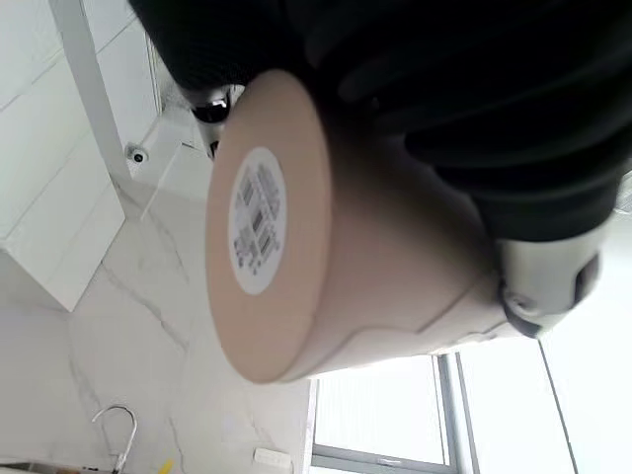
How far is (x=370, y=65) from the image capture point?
0.056 metres

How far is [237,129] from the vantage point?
91 mm

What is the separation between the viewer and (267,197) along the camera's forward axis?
80 millimetres

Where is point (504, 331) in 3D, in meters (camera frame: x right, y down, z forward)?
(0.062, 0.027, 0.107)

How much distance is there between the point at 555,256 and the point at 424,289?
3.0 centimetres

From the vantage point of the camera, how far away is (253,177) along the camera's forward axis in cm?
8.5

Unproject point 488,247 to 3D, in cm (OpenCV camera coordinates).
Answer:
(4.7, -0.2, 8.8)

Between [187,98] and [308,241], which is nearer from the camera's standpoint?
[308,241]

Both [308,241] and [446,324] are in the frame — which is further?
[446,324]

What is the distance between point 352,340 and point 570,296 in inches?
2.34

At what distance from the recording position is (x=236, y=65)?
3.29 inches

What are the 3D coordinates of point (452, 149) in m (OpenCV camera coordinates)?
(0.026, -0.021, 0.063)

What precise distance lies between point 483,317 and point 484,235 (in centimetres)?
2.8

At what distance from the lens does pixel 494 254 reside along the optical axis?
8.8 cm

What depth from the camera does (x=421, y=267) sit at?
0.078 meters

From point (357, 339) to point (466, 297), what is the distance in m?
0.037

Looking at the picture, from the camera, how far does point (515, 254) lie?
0.260ft

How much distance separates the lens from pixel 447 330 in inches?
3.68

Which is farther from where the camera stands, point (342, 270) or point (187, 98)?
point (187, 98)

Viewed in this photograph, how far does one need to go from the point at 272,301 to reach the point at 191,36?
0.223 feet

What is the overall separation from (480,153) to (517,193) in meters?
0.011
